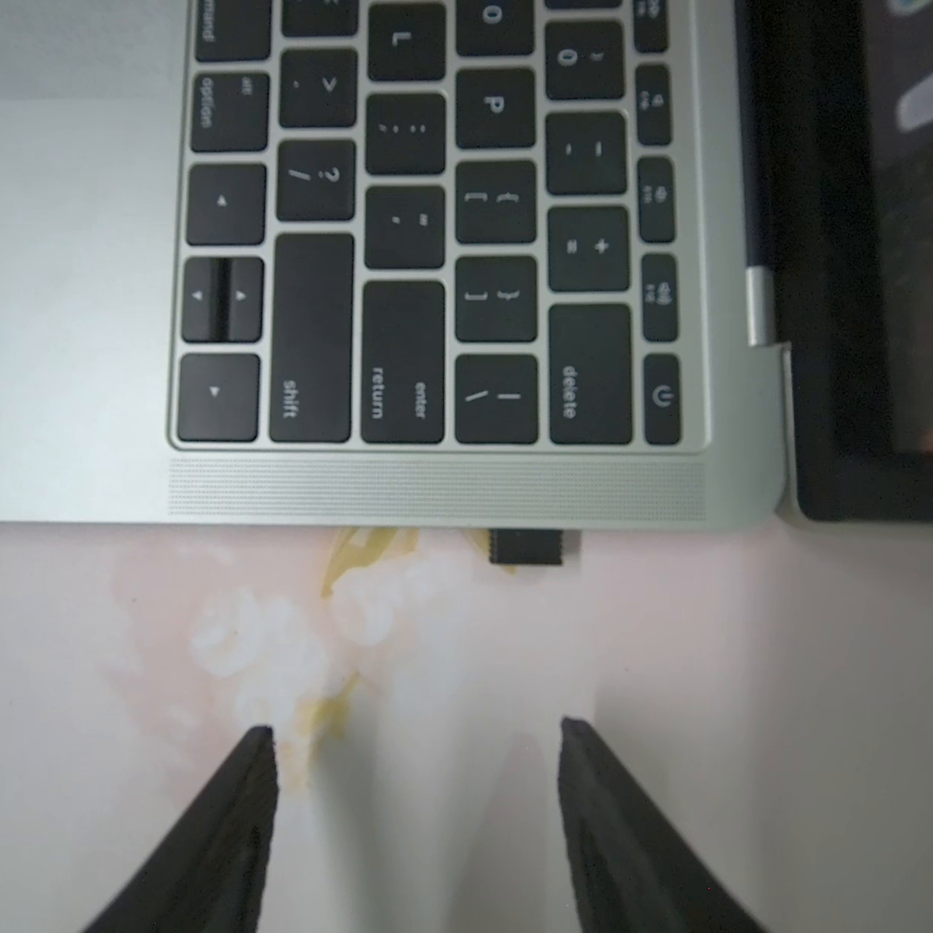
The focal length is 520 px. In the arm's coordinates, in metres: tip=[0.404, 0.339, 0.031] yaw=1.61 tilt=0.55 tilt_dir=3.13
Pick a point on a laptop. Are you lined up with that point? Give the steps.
Laptop: pixel (506, 263)
Where the gripper would land: (414, 726)
Offset right in the image ≈ 0.017 m
Offset up in the image ≈ 0.087 m
Image right, in the arm's axes = (cos(yaw), sin(yaw)) = (cos(1.61), sin(1.61)) = (-0.039, 0.999)
Image up, in the arm's axes = (-sin(yaw), cos(yaw)) = (-0.999, -0.039)
Move = offset right · image right + offset up · image up = 0.017 · (-0.039, 0.999) + 0.087 · (-0.999, -0.039) = (-0.088, 0.014) m
Target = tip + move = (0.404, 0.339) + (-0.088, 0.014) = (0.316, 0.353) m
Distance to move = √((-0.088)² + 0.014²) = 0.089 m
Lined up (within 0.02 m)? 0.089 ≥ 0.02, so no
